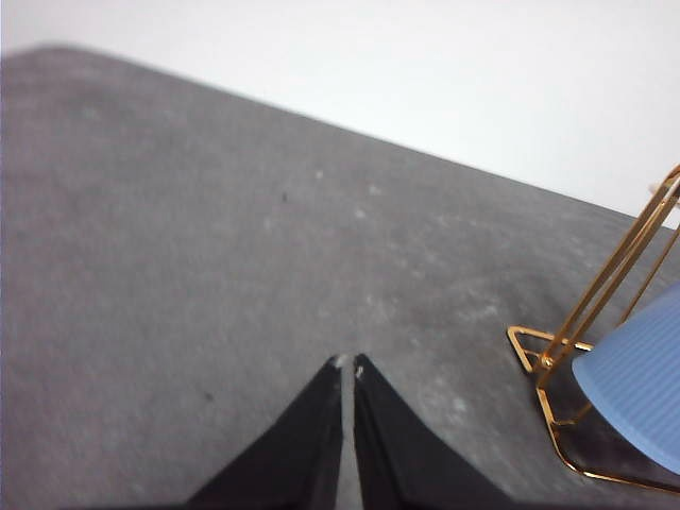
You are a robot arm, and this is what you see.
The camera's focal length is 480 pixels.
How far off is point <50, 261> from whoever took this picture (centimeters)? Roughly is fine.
30 cm
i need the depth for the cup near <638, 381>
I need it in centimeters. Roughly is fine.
25 cm
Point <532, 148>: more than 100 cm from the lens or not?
no
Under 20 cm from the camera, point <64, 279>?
no
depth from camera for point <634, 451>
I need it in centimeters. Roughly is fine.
32 cm
